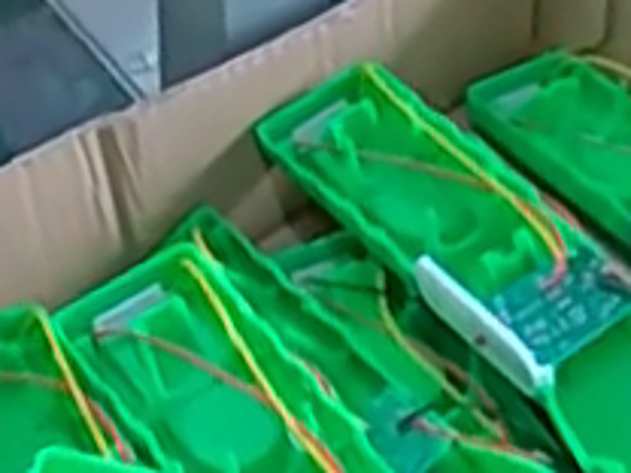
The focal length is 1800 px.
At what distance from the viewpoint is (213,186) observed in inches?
20.44

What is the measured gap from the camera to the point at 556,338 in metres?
0.448

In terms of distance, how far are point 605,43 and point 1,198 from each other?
0.683 ft

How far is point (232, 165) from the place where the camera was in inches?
20.58

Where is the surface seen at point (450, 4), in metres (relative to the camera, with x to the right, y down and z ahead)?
(0.042, -0.073, 0.564)

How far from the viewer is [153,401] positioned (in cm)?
43.0

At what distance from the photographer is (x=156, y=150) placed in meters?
0.496

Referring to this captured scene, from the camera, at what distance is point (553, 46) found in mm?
580

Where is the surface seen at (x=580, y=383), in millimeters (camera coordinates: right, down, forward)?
(67, 37, 458)

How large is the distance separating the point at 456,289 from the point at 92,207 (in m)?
0.104

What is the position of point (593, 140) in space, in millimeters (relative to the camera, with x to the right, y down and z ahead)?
(86, -30, 559)

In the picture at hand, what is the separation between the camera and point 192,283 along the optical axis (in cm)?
45.0

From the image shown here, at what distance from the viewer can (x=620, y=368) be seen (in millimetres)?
456

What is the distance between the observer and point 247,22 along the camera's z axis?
53.4cm
